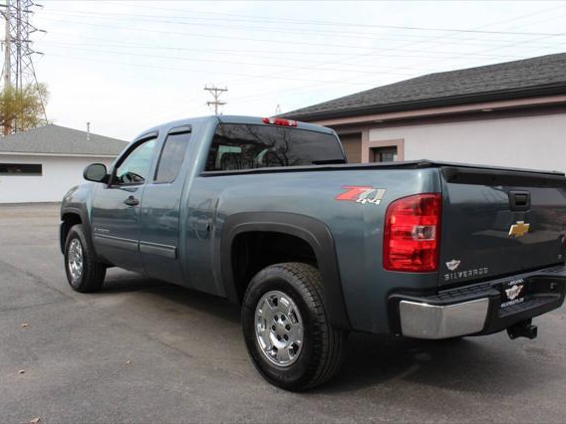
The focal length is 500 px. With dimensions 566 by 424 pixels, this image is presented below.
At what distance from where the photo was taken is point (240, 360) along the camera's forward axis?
4082 millimetres

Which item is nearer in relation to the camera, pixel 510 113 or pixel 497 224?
pixel 497 224

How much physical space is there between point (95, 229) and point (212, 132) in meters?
2.26

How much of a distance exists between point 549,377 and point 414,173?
7.31 feet

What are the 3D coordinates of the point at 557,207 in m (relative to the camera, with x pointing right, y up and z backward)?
(2.03, 0.03, -3.68)

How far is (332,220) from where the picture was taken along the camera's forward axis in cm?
309

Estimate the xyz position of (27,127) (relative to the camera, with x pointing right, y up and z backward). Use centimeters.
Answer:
(-2064, 680, -4095)

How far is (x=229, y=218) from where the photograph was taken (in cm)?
382

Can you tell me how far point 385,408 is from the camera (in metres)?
3.23

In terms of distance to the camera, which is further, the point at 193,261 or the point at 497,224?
the point at 193,261

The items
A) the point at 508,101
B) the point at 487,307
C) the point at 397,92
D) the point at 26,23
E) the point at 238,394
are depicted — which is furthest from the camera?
the point at 26,23

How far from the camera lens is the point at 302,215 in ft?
10.7

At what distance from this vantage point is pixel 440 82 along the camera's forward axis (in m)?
12.9

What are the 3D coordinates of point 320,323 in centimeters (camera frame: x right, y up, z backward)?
(24, -72, -320)

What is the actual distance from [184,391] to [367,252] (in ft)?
5.40

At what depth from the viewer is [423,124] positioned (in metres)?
11.2

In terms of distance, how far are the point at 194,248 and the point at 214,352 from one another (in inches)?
35.6

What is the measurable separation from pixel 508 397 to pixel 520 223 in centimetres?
121

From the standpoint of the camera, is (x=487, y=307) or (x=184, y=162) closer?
(x=487, y=307)

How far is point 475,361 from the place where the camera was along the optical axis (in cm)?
411

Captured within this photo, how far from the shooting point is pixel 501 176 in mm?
3157

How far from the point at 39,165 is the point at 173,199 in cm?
2875

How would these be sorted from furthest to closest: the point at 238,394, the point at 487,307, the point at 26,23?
1. the point at 26,23
2. the point at 238,394
3. the point at 487,307
